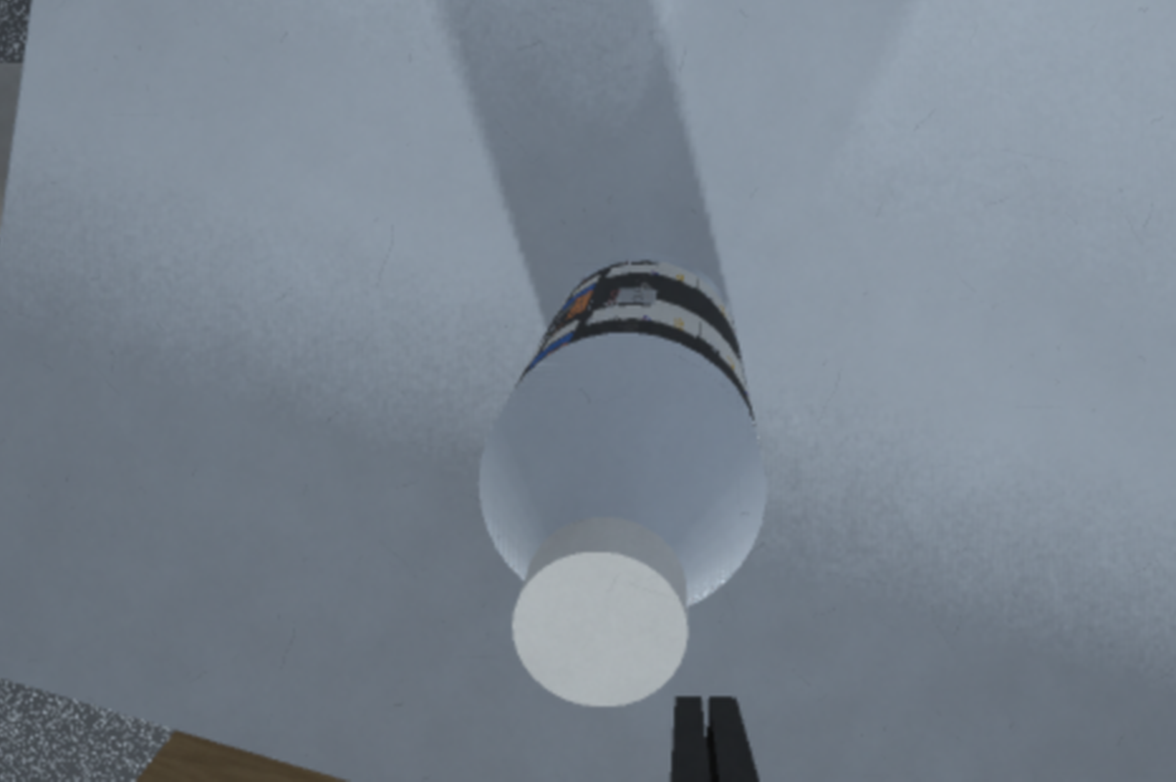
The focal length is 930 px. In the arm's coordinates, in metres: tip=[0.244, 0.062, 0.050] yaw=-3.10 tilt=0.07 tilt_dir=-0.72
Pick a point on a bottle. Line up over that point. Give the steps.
Bottle: at (627, 475)
Where the gripper would land: (698, 518)
Offset right in the image ≈ -0.014 m
Offset up in the image ≈ 0.010 m
Image right, in the arm's axes = (cos(yaw), sin(yaw)) = (cos(-3.10), sin(-3.10)) = (-0.999, -0.042)
Image up, in the arm's axes = (-sin(yaw), cos(yaw)) = (0.042, -0.999)
Move = offset right · image right + offset up · image up = -0.014 · (-0.999, -0.042) + 0.010 · (0.042, -0.999) = (0.014, -0.009) m
New position = tip + move = (0.244, 0.062) + (0.014, -0.009) = (0.258, 0.053) m
Distance to move = √(0.014² + (-0.009)²) = 0.017 m
Lined up before the move (within 0.02 m)? 0.017 < 0.02, so yes
